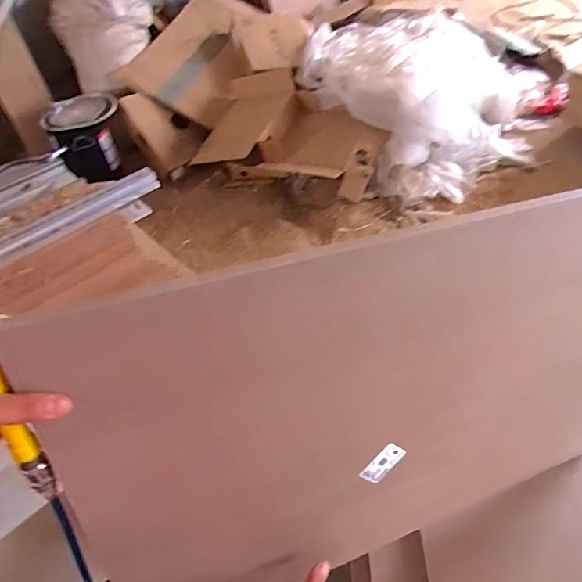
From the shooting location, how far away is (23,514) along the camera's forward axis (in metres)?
0.880

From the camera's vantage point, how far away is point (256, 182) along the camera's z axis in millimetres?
2757

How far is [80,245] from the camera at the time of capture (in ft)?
3.652

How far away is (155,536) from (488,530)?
57.5 cm

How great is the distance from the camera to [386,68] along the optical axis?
97.06 inches

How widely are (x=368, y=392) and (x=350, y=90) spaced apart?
2.289 meters

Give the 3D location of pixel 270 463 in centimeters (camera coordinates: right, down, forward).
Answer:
(-2.4, 20.8, 55.4)

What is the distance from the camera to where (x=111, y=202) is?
1.183 m

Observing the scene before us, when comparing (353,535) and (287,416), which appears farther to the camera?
(353,535)

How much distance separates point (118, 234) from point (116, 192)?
0.431 ft

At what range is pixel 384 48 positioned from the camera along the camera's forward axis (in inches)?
99.15

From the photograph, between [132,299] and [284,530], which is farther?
[284,530]

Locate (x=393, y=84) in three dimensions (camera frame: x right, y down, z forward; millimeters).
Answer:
(557, -1119, 2482)

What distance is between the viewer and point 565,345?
27.09 inches

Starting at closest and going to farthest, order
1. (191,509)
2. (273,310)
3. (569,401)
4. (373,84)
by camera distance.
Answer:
(273,310), (191,509), (569,401), (373,84)

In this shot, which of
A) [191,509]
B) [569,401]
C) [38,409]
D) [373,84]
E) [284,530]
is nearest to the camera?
[38,409]

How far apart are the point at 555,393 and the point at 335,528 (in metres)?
0.412

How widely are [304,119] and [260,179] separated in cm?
42.3

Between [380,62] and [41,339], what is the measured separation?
8.346 feet

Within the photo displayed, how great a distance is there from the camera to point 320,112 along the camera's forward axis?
8.607 feet

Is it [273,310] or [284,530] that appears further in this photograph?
[284,530]

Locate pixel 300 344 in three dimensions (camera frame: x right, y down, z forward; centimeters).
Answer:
(1.2, 5.8, 49.7)

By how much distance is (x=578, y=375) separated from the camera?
2.335 ft
